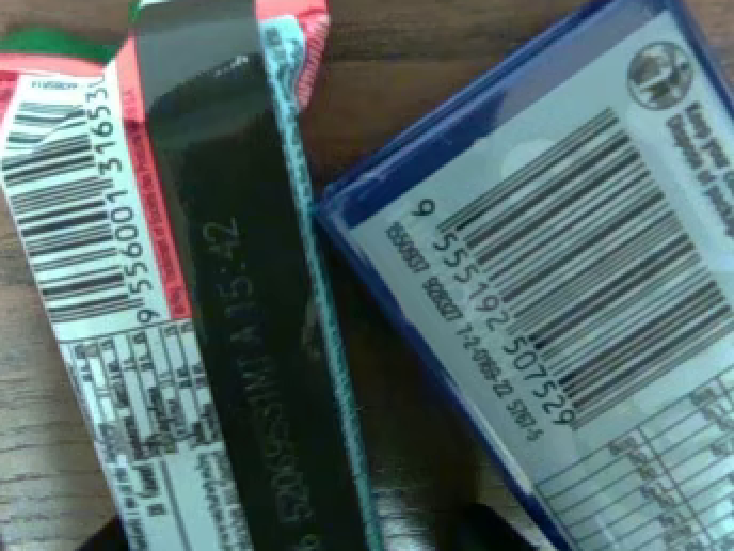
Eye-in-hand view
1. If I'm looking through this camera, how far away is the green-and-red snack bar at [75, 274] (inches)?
Roughly 2.6 in from the viewpoint.
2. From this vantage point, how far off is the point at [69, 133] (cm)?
Close to 6.3 cm.
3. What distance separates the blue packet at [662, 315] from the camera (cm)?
The depth is 7.0 cm.
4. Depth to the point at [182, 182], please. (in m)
Around 0.064 m.
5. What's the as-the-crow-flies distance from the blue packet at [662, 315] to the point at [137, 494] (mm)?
My estimate is 55 mm.
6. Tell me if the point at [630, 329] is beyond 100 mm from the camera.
no
